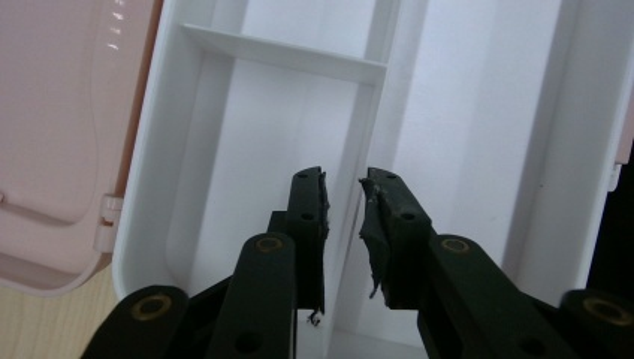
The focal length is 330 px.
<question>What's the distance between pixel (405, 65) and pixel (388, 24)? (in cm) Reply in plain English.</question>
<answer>That's roughly 1.8 centimeters.</answer>
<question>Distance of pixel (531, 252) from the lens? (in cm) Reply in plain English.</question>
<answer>Estimated at 13.2 centimeters.</answer>
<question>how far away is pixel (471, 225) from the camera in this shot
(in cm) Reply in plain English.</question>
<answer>It's about 13.6 centimeters away.</answer>
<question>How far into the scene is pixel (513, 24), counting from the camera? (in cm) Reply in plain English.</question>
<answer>I'd say 13.3 centimeters.</answer>
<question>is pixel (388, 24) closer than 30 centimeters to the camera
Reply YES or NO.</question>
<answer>YES</answer>
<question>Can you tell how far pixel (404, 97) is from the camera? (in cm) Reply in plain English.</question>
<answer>13.5 centimeters or so.</answer>
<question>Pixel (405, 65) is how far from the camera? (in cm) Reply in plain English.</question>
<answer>Roughly 13.5 centimeters.</answer>
